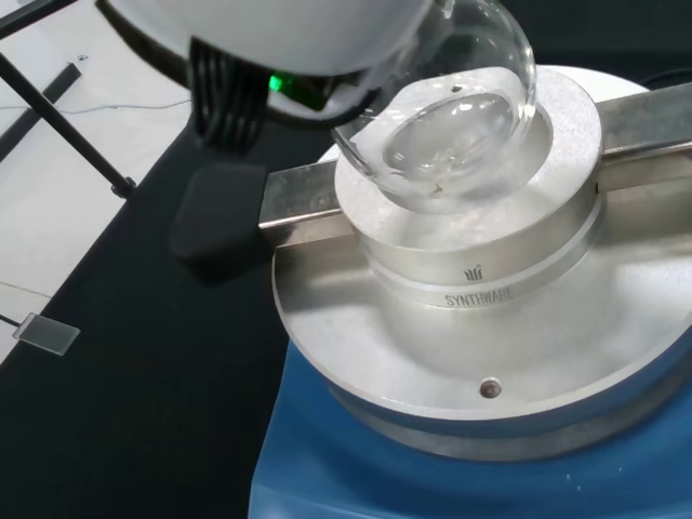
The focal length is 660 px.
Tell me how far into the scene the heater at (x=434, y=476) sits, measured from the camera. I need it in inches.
Around 7.9 inches.

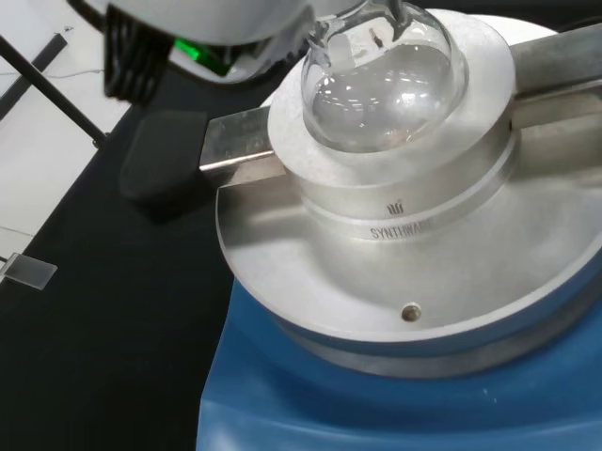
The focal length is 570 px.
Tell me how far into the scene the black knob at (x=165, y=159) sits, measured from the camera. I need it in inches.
Around 8.1 inches.

